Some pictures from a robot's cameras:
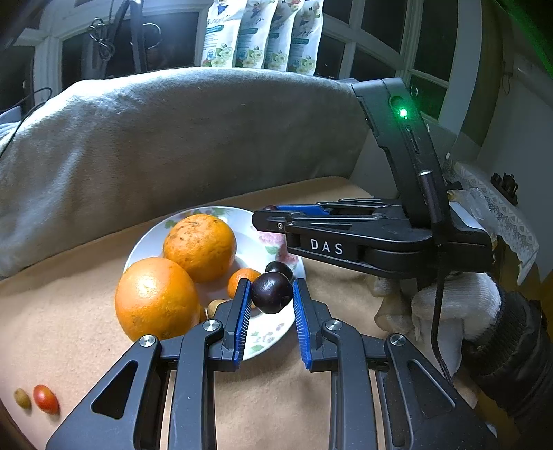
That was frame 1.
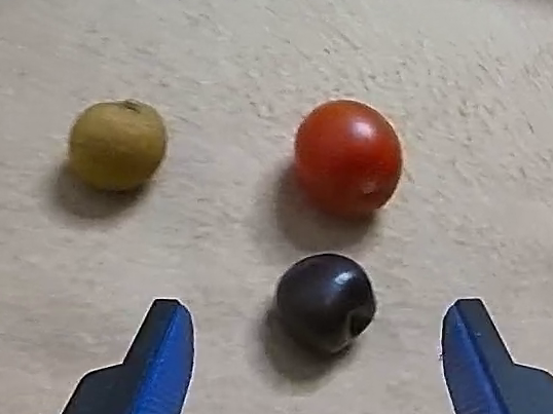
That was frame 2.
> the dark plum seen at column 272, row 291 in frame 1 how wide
2.4 cm
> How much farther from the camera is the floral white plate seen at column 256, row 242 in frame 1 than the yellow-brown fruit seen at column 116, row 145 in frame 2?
8.2 cm
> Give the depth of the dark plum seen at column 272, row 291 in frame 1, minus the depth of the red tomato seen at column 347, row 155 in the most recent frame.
-5.5 cm
